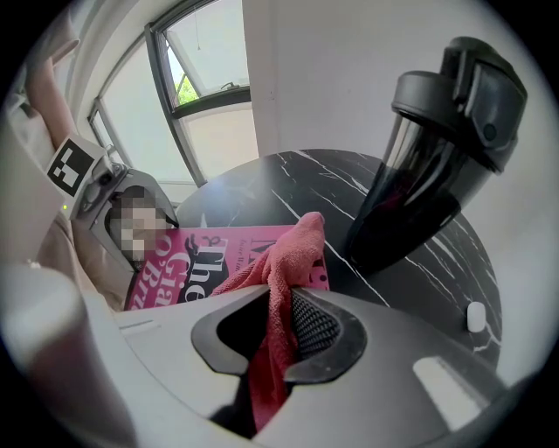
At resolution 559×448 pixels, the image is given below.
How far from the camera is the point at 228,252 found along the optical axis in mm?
144

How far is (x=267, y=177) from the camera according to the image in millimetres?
292

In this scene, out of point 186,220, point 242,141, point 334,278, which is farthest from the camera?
point 242,141

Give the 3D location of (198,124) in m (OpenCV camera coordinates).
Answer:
(-0.722, -0.864, 0.908)

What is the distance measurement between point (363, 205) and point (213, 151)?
1384mm

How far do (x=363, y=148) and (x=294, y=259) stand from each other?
2.151 ft

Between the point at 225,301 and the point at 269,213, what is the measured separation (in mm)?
160

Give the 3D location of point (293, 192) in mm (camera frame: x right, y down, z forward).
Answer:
(27, -58, 252)

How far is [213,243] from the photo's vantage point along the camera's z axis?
0.500 feet

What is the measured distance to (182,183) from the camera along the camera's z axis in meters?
1.508

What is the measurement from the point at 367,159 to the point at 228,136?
3.510ft

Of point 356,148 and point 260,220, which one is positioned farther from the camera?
point 356,148

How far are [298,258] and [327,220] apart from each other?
4.59 inches

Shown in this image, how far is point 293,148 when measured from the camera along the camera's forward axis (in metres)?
0.599

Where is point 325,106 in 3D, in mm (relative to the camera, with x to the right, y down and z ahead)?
(186, -473, 423)

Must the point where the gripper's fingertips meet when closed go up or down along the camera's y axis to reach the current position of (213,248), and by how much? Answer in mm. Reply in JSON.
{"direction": "up", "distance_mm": 20}

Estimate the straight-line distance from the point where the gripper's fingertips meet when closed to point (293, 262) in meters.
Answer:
0.026

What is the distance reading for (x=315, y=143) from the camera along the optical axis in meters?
0.554

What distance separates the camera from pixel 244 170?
0.322 meters

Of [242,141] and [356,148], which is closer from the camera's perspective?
[356,148]

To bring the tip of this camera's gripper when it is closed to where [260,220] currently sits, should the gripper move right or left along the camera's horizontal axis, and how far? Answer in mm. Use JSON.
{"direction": "left", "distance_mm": 24}

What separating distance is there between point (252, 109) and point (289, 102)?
0.566 ft

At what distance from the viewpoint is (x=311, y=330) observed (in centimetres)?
7.2

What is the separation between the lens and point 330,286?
0.462 ft

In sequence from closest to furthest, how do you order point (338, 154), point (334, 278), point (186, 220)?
point (334, 278), point (186, 220), point (338, 154)

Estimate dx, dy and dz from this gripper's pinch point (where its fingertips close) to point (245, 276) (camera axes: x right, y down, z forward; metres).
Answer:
(-0.025, -0.002, 0.011)

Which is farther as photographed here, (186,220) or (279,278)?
(186,220)
